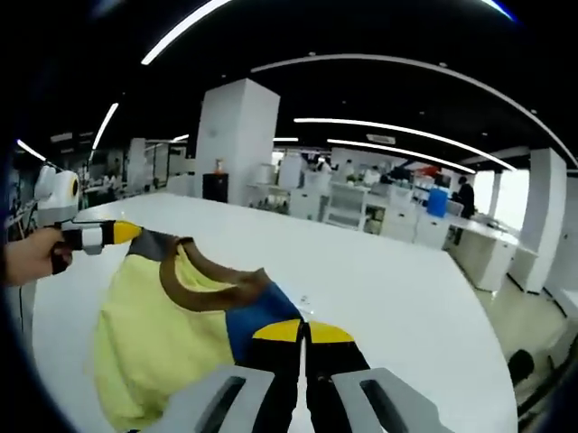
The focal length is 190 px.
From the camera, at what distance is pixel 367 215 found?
2.261 metres

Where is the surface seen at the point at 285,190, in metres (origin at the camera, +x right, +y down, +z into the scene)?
(-0.177, -0.542, 2.440)

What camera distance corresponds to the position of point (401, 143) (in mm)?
5243

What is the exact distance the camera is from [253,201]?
3089mm

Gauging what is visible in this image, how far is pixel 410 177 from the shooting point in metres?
5.114

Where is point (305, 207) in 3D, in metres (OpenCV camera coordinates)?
(0.078, -0.319, 2.379)

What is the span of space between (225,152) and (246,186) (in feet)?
2.132

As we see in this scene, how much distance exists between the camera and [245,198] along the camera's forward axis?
2972 millimetres

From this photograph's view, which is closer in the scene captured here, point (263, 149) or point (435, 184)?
point (263, 149)

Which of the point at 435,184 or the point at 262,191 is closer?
the point at 262,191

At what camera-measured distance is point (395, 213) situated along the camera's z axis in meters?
1.983

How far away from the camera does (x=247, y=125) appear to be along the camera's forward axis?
2634 millimetres

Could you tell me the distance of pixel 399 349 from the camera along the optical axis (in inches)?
9.84

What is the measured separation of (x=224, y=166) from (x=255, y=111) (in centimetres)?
107.8

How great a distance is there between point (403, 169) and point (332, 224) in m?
4.503

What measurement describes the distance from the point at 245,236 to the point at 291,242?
0.169 meters

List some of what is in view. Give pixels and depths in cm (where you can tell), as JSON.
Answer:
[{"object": "table", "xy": [388, 271], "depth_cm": 52.6}, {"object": "garment", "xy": [153, 334]}]

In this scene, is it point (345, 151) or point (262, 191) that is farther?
point (345, 151)
